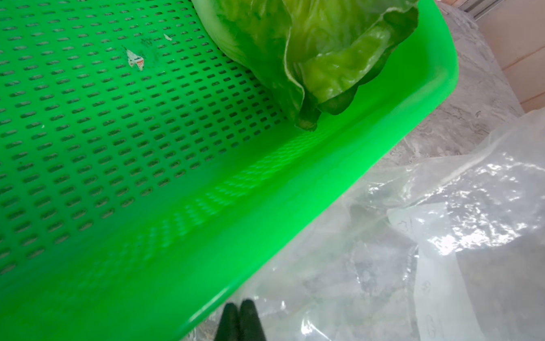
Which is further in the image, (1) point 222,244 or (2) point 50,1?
(2) point 50,1

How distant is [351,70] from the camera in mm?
163

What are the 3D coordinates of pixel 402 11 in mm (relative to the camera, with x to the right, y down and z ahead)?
(64, -75, 142)

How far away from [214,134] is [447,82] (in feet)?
0.503

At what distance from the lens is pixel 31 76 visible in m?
0.140

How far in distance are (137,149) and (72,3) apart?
0.106 meters

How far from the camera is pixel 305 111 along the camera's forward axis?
0.588 feet

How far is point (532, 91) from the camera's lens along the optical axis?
56.3cm

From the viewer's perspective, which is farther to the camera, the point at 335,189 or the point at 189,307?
the point at 335,189

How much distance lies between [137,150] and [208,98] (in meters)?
0.064

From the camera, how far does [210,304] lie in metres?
0.071

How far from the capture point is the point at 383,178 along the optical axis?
0.274 m

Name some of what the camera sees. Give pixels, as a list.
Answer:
- clear bag (492, 247)

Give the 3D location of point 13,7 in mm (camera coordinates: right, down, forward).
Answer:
(-157, -92, 145)

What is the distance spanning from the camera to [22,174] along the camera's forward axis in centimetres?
12.6

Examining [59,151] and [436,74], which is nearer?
[59,151]

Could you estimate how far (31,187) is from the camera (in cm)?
12.7

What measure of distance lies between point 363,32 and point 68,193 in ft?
0.568
